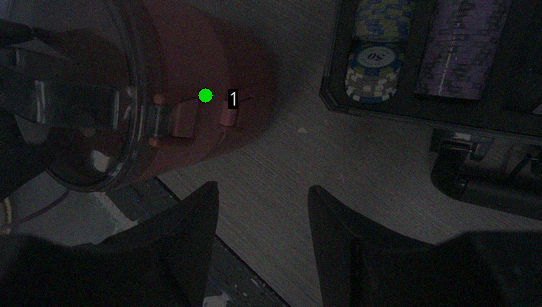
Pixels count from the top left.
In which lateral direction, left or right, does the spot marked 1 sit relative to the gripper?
Left, no doubt.
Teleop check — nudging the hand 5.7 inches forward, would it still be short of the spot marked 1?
No
